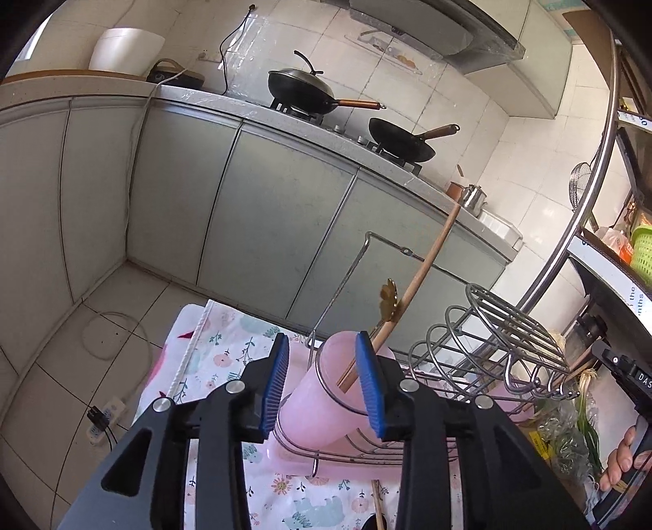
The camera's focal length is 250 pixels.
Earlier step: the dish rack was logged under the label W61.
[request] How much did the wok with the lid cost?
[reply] Can't tell from the photo
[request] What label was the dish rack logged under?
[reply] W61
[request] Tell me the distance between the camera and the pink cup @ (326, 408). I need it in inches. Answer in JSON.
[reply] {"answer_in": 5.5}
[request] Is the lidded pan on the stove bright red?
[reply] No, the lidded pan on the stove is black.
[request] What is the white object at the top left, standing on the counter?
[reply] A white bowl or pot
